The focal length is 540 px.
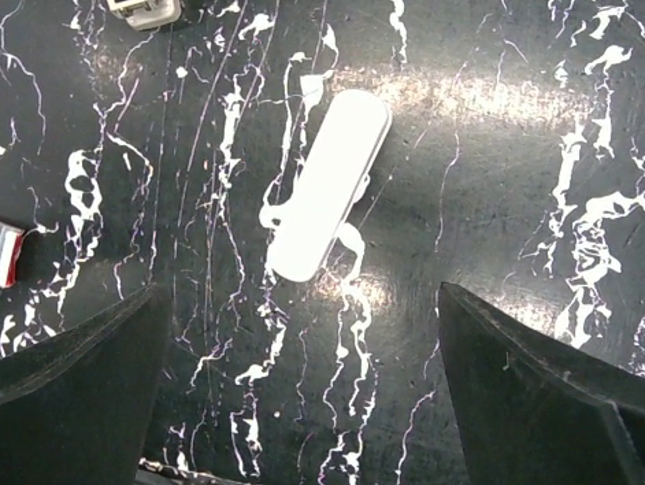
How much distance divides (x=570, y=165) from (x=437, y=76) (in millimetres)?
86

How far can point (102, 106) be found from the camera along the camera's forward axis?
0.33 metres

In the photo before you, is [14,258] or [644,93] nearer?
[644,93]

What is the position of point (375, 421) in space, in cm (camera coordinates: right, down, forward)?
(3.2, 10.9, 33.1)

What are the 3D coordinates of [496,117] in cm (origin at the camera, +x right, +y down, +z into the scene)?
(9.4, -6.8, 29.2)

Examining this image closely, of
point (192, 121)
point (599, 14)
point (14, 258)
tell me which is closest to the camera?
point (599, 14)

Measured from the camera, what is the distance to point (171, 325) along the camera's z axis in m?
0.34

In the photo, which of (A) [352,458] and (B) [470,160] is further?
(A) [352,458]

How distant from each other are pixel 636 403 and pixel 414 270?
0.797 ft

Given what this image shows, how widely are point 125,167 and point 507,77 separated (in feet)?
0.76

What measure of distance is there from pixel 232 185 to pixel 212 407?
0.14 metres

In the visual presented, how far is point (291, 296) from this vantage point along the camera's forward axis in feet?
1.07

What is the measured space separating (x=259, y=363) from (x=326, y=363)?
4.3cm

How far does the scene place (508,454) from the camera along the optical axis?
0.326 feet

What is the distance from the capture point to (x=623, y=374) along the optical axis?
0.290 ft

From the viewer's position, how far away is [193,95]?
317 millimetres

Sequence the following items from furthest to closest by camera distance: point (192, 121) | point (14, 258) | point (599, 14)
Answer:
point (14, 258) → point (192, 121) → point (599, 14)

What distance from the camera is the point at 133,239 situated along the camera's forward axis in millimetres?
338

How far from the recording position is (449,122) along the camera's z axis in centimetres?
29.6

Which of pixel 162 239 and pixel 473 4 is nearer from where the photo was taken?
pixel 473 4

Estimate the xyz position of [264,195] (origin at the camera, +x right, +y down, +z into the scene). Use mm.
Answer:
(-35, -28, 320)

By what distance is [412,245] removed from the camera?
0.31 metres

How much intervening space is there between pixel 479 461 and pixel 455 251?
0.658 feet
